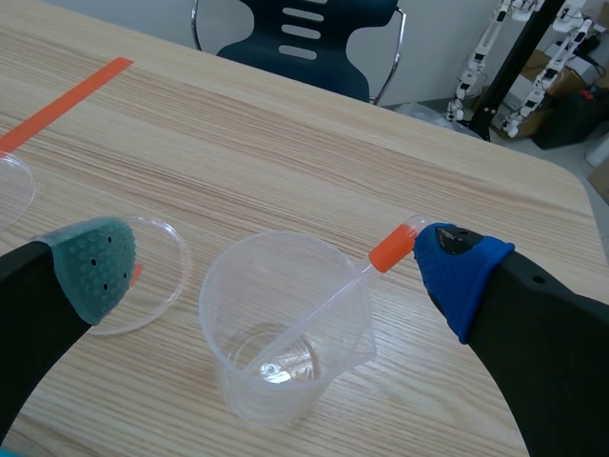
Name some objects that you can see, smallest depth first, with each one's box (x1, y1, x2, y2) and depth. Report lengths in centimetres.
1. clear petri dish: [89, 216, 189, 335]; 27.2 cm
2. clear petri dish: [0, 152, 35, 230]; 29.0 cm
3. orange tape strip: [0, 57, 133, 157]; 31.9 cm
4. dark blue chair: [218, 0, 406, 105]; 103.7 cm
5. cardboard box: [521, 50, 588, 98]; 159.0 cm
6. black case: [532, 89, 609, 149]; 162.6 cm

